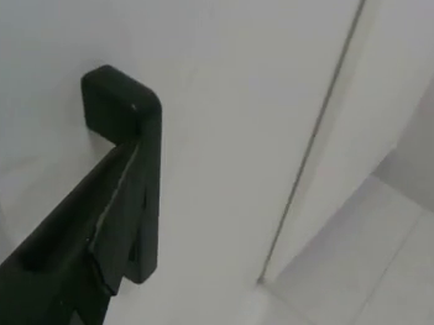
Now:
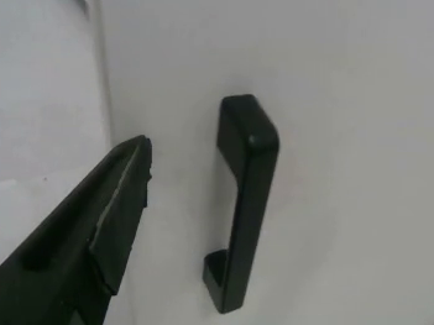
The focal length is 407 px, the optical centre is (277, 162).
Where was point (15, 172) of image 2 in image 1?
out of view
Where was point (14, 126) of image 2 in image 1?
out of view
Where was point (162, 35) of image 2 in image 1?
out of view
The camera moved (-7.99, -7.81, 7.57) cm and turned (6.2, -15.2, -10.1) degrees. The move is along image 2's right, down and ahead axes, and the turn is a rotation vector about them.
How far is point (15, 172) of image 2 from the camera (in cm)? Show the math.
Match in image 1: out of view, so can't triangulate
Depth: about 103.4 cm
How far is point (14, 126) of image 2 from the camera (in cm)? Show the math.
Match in image 1: out of view, so can't triangulate
Depth: about 114.4 cm
